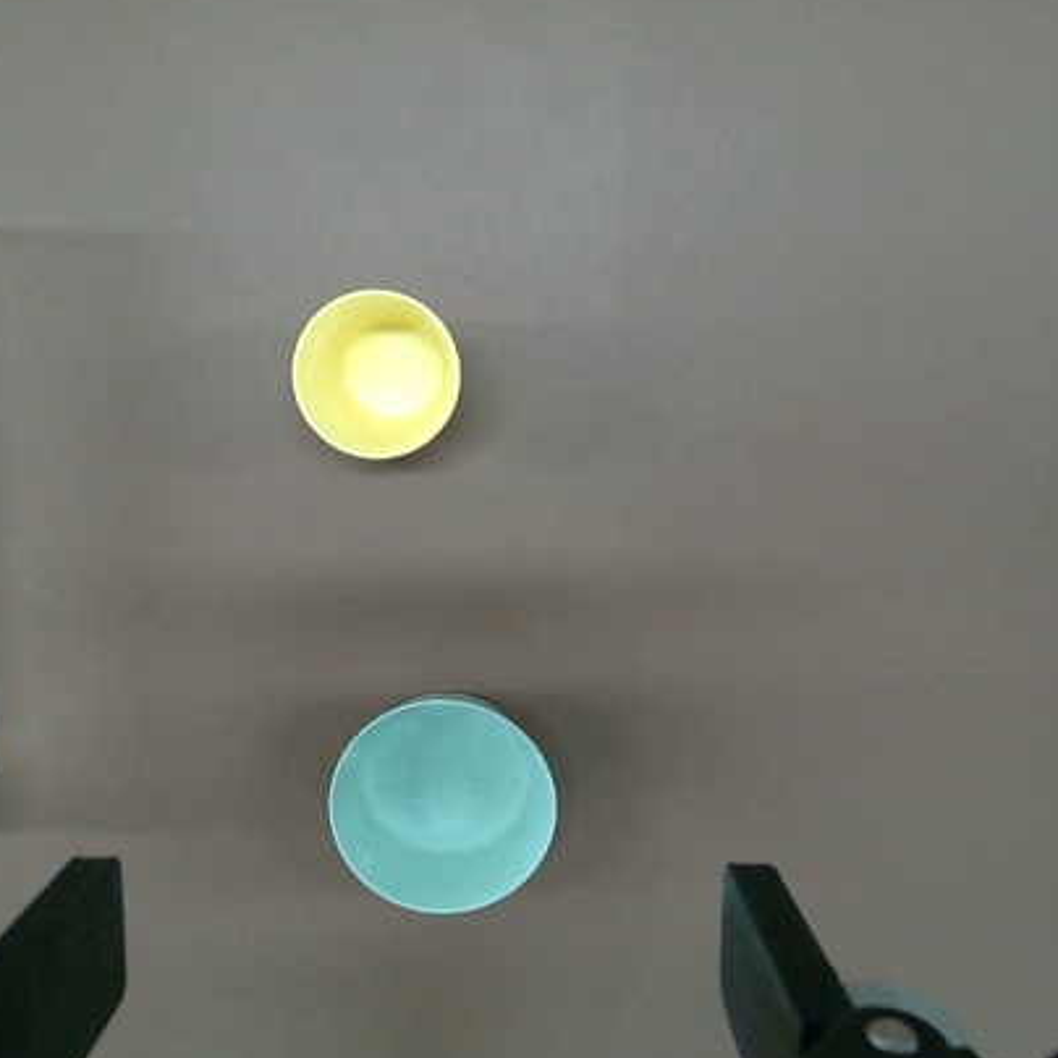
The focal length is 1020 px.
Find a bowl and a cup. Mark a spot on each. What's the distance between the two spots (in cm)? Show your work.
Bowl: at (443, 802), depth ≈ 58.2 cm
Cup: at (378, 375), depth ≈ 53.6 cm
Gap across the image ≈ 24.1 cm
Depth gap = 58.2 − 53.6 = 4.6 cm
Distance = √(gap across the image² + depth gap²) = √(24.1² + 4.6²) = 24.5 cm
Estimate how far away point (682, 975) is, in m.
0.607
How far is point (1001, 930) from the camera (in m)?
0.602
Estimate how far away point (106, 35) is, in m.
0.514
